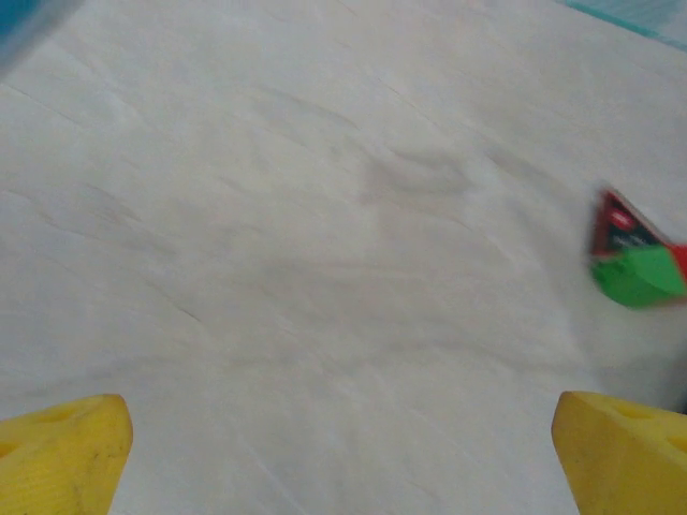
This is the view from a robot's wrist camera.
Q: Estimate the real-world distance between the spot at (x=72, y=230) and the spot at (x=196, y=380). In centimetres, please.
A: Approximately 11.7cm
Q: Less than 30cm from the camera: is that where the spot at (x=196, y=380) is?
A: Yes
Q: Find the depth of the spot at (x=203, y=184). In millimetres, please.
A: Approximately 267mm
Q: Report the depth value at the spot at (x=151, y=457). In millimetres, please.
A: Approximately 204mm
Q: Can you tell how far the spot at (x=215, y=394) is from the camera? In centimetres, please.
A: Approximately 21.9cm
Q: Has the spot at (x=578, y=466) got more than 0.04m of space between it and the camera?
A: Yes
